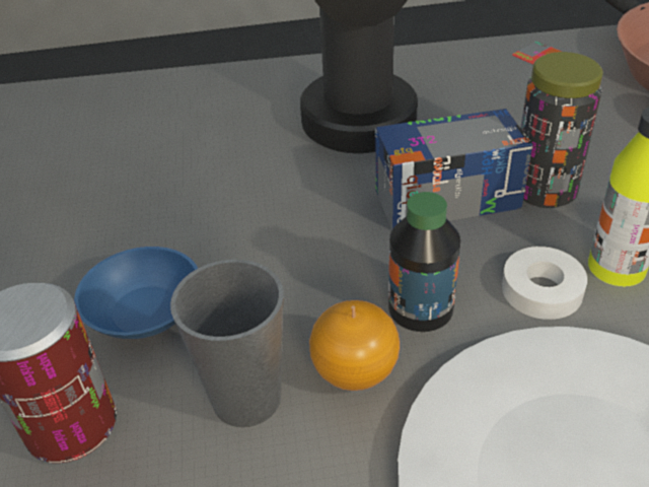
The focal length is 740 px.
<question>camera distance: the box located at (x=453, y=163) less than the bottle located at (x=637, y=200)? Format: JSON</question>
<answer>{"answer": false}</answer>
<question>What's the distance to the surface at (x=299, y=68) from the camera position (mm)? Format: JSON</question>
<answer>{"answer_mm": 946}</answer>
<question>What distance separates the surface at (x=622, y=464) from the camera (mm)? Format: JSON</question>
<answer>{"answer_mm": 504}</answer>
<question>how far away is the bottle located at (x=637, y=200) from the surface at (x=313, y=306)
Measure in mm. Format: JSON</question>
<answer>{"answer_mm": 279}</answer>
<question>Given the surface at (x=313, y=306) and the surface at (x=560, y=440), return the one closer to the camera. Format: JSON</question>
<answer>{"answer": "surface at (x=560, y=440)"}</answer>
